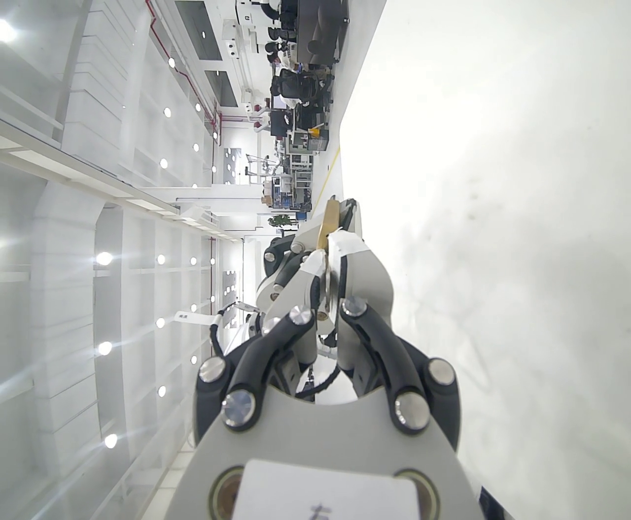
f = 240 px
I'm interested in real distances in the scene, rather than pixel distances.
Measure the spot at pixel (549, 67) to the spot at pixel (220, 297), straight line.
approx 6285 millimeters
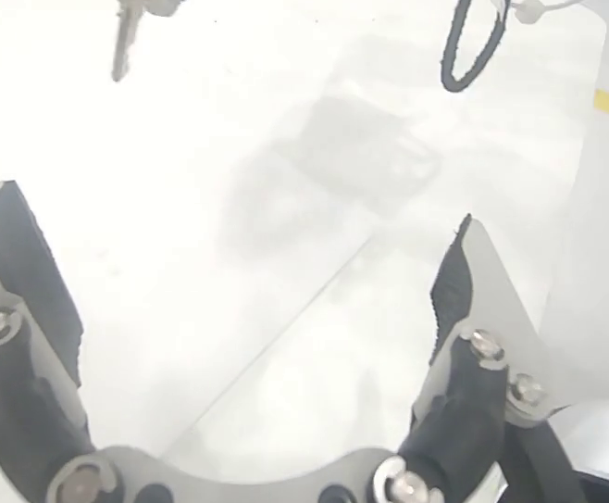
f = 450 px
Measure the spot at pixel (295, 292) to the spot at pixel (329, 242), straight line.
approx 45 millimeters
